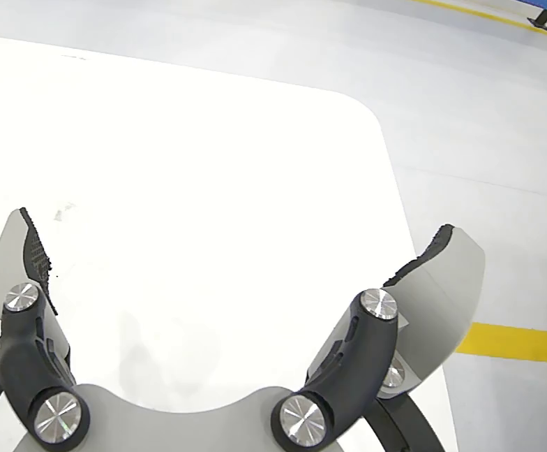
* **estimated depth of the spot at pixel (x=180, y=3) (metres):** 1.68
* **camera range to the spot at pixel (x=365, y=6) (metres):** 2.21
* **camera depth of the spot at pixel (x=409, y=177) (metres):** 1.45
* **the spot at pixel (x=202, y=216) z distance from camera (metres):** 0.28
* **the spot at pixel (x=347, y=290) distance from lens (metres):** 0.29
* **sensor-to-spot at pixel (x=111, y=27) distance (metres):** 1.41
